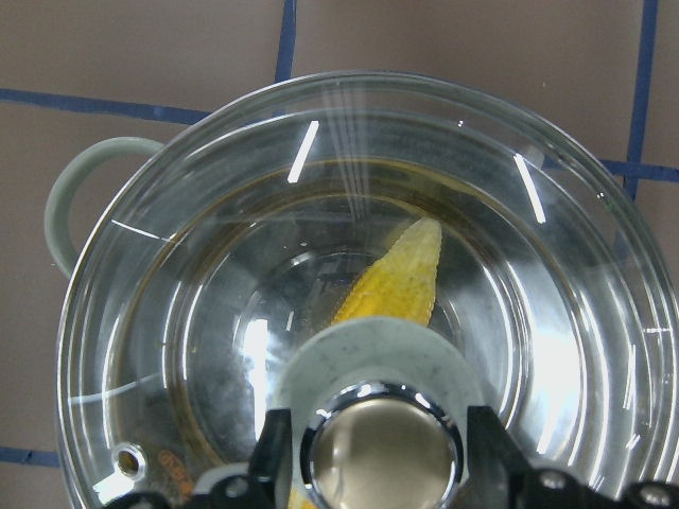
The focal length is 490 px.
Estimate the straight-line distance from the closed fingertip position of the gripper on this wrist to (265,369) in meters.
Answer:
0.113

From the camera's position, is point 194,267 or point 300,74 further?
point 300,74

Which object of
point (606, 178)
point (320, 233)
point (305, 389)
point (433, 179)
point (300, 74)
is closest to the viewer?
point (305, 389)

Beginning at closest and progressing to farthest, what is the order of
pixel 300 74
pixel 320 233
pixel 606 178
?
pixel 606 178
pixel 320 233
pixel 300 74

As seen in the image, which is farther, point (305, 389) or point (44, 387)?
point (44, 387)

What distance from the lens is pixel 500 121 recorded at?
194mm

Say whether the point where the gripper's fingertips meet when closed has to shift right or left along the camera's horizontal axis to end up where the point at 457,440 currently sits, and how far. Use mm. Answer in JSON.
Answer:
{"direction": "right", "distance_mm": 20}

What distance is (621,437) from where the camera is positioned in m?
0.202

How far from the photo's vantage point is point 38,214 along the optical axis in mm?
323

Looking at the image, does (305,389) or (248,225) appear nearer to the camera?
(305,389)

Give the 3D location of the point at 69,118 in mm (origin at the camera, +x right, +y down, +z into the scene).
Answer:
(-182, -88, 322)

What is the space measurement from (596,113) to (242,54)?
239 mm

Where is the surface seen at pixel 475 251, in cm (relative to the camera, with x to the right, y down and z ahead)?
(6.3, 0.0, 23.9)

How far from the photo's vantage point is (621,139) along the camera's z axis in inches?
12.92

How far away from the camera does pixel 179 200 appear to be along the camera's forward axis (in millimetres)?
203

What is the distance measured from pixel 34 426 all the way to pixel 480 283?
0.994 ft

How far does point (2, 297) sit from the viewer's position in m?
0.323

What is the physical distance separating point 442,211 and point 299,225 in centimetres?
7.0

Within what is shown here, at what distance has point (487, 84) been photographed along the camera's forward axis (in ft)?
1.070

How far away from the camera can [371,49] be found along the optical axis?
32.5 cm

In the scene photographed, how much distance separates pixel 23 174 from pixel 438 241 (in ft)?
0.901

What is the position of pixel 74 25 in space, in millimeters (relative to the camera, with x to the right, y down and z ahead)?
(-179, -149, 321)

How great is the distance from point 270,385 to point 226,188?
0.112 m

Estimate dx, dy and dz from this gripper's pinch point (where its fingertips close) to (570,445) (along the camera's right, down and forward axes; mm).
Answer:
(89, 26, 57)

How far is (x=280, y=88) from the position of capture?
191 millimetres

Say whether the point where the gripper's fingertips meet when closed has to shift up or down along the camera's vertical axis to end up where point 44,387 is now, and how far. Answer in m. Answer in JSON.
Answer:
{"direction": "down", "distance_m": 0.031}

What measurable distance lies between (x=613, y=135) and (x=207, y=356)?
0.293m
